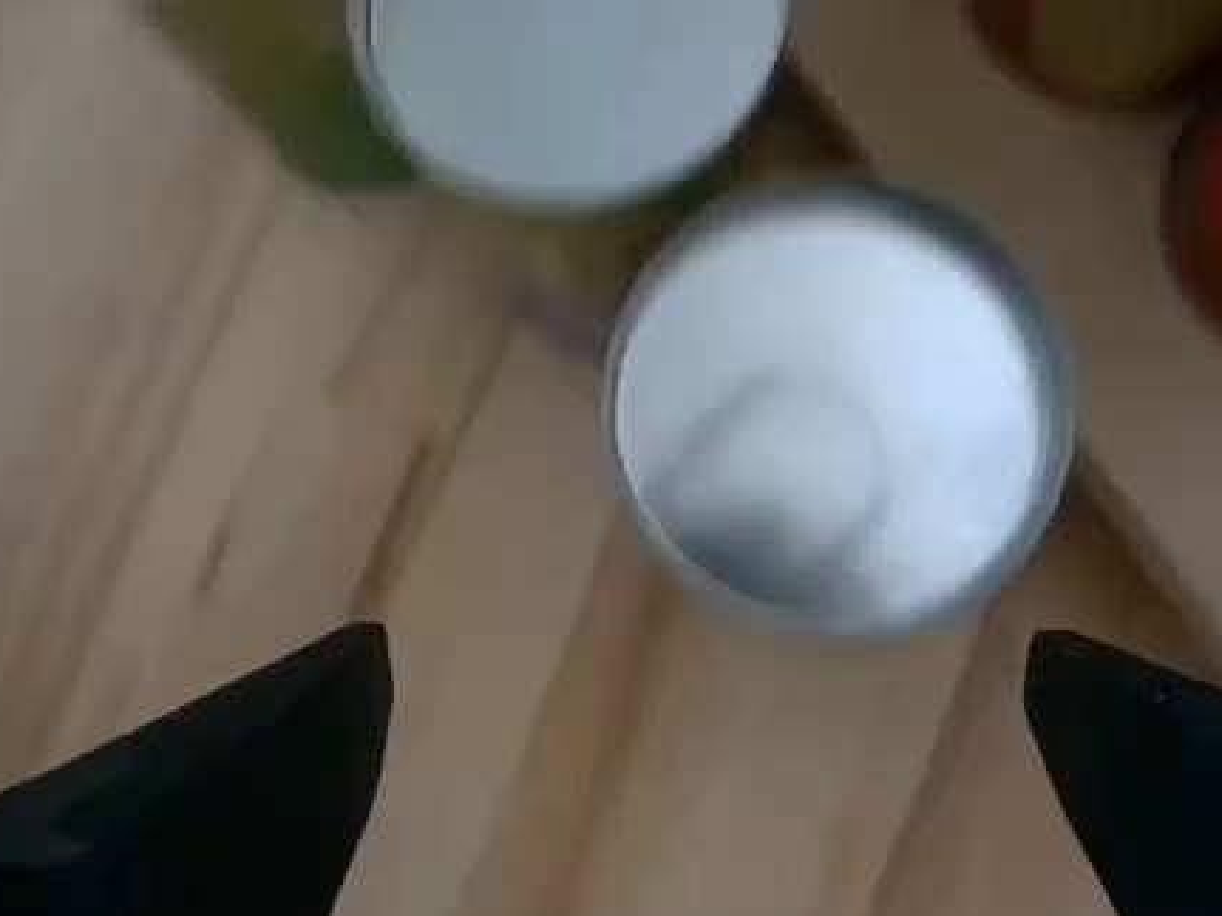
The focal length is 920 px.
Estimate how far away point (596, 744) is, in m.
0.216
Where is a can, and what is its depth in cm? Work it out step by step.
Pixel: (843, 370)
Opposite edges: (605, 409), (1070, 409)
Span in pixels = 1070 - 605 = 465 px
Actual span ≈ 6.5 cm
Distance = focal length · actual span / span in pixels = 920 · 6.5 / 465 = 12.9 cm
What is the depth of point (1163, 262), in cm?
18.0
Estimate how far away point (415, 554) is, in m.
0.222
